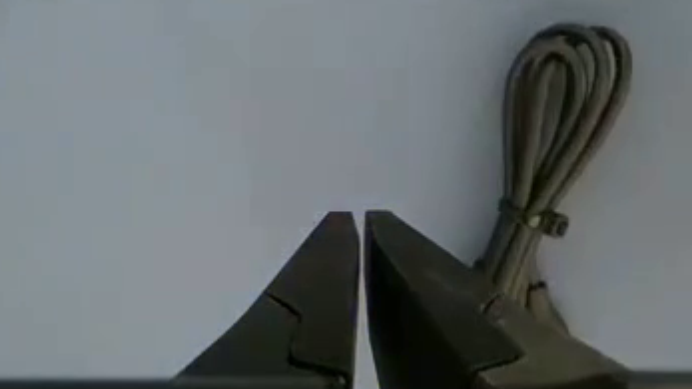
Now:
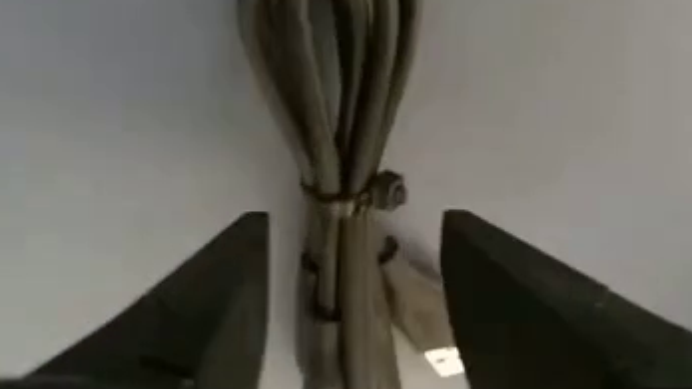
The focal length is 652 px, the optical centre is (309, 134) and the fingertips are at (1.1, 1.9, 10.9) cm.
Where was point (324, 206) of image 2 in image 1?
[512, 212]
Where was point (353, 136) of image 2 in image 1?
[549, 173]
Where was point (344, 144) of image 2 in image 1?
[540, 177]
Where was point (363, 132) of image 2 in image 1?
[556, 170]
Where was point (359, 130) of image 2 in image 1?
[554, 169]
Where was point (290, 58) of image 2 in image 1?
[527, 110]
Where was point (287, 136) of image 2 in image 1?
[510, 163]
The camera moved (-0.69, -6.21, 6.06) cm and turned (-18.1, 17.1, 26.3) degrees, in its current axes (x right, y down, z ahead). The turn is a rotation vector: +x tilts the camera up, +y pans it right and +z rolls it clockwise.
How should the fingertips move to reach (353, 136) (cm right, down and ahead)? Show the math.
In image 1: (549, 173)
Lens distortion: small
With the camera's turn undone = (549, 173) rotated by (18.1, -17.1, -26.3) degrees = (302, -94)
Disparity in y = -94 - 136 = -230 px
Pixels from centre = -94 - 134 = -228 px
Depth = (focal length * move down - pixels from centre * move ahead) / disparity = (652 * (-6.21) - (-228) * 6.06) / (-230) = (-4048.92 - (-1381.68)) / (-230) = -2667.24 / (-230) = 11.6 cm
Right of the camera = (x - centre x) * depth / focal length = (353 - 309) * 11.6 / 652 = 0.8 cm
Down from the camera = (y - centre y) * depth / focal length = (136 - 134) * 11.6 / 652 = 0.0 cm
From the fingertips = (right, down, depth) - fingertips = (0.8, 0.0, 11.6) - (1.1, 1.9, 10.9) = (-0.3, -1.9, 0.7) cm
Would the fingertips close on that exact spot? maybe
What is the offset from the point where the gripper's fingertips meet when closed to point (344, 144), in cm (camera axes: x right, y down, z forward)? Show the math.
In image 1: (540, 177)
Lens distortion: small
With the camera's turn undone = (540, 177) rotated by (18.1, -17.1, -26.3) degrees = (295, -87)
Disparity in y = -87 - 144 = -231 px
Pixels from centre = -87 - 134 = -221 px
Depth = (focal length * move down - pixels from centre * move ahead) / disparity = (652 * (-6.21) - (-221) * 6.06) / (-231) = (-4048.92 - (-1339.26)) / (-231) = -2709.66 / (-231) = 11.7 cm
Right of the camera = (x - centre x) * depth / focal length = (344 - 309) * 11.7 / 652 = 0.6 cm
Down from the camera = (y - centre y) * depth / focal length = (144 - 134) * 11.7 / 652 = 0.2 cm
From the fingertips = (right, down, depth) - fingertips = (0.6, 0.2, 11.7) - (1.1, 1.9, 10.9) = (-0.5, -1.7, 0.8) cm
Would the fingertips close on that exact spot? maybe
